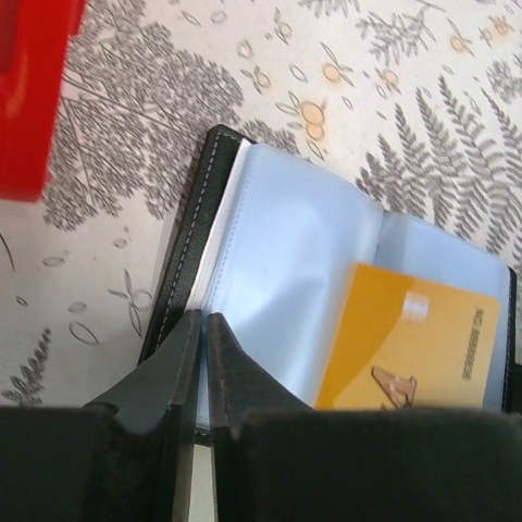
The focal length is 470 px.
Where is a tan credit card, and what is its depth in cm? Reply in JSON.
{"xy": [413, 332], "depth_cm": 16.2}
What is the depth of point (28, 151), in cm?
10.6
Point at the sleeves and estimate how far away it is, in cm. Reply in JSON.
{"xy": [281, 239], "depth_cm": 16.2}
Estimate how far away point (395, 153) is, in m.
0.204
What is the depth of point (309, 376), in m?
0.160
